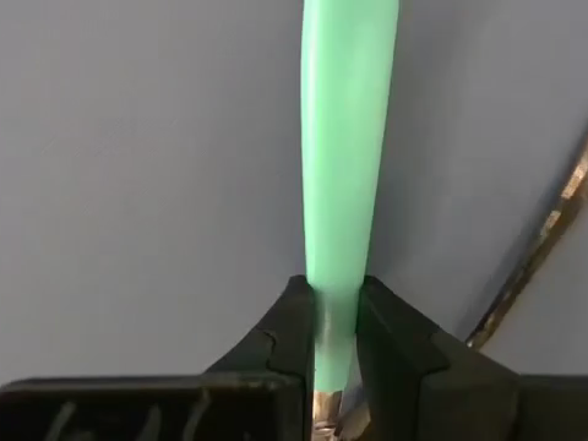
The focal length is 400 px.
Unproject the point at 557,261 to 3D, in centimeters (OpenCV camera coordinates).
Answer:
(7.5, 1.2, 11.0)

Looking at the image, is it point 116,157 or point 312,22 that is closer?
point 312,22

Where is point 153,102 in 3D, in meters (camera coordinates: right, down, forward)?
(-0.037, -0.031, 0.105)

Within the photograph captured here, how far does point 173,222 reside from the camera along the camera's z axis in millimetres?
115

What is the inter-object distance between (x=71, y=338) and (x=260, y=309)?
6.4 centimetres

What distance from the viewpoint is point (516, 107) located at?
0.326ft

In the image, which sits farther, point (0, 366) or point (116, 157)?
point (0, 366)

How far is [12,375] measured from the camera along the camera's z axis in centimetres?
13.6

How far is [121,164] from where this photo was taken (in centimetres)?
11.1

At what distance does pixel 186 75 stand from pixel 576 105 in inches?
3.90

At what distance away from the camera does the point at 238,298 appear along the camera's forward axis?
0.120 metres

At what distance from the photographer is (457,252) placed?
0.111 meters

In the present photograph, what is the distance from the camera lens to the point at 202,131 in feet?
0.350

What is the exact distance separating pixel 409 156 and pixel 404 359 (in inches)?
2.26

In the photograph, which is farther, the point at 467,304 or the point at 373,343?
the point at 467,304

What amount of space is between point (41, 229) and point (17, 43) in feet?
0.168

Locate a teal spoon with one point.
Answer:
[347,136]

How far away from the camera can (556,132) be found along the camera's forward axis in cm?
10.0
